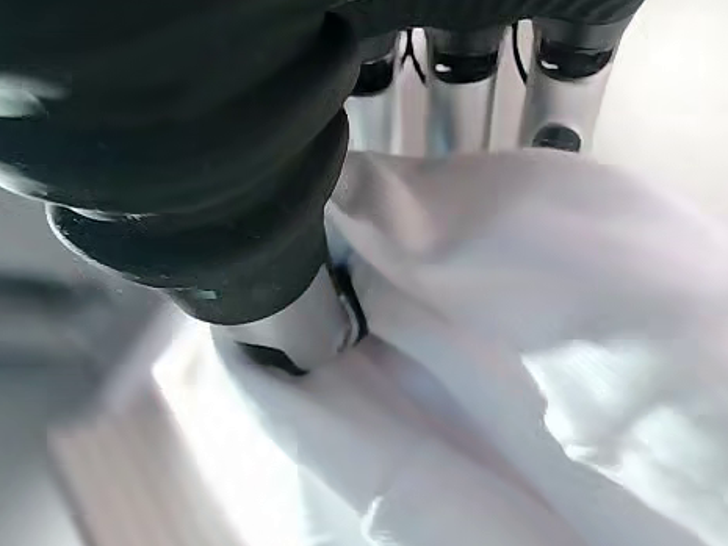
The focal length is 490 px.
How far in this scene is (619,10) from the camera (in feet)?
0.315

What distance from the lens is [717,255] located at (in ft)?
0.346

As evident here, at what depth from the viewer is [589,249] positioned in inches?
4.14

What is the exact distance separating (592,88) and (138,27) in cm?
10.4

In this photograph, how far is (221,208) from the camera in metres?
0.077

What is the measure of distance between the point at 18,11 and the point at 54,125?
0.015 metres

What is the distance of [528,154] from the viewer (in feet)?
0.368

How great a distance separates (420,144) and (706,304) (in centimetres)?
8.1

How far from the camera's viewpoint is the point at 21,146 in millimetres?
63

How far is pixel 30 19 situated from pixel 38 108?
12 millimetres

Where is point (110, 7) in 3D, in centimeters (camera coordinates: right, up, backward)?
(-2.4, 2.5, -5.0)

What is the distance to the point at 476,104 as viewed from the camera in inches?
5.10

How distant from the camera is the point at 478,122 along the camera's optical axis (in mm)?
134

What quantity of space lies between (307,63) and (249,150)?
13 mm

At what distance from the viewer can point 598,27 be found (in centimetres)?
10.3

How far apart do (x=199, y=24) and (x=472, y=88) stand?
0.087 meters

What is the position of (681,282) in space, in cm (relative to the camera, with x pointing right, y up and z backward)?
(6.7, -0.2, -10.4)

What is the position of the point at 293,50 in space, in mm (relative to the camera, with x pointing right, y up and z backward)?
(-9, 27, -63)
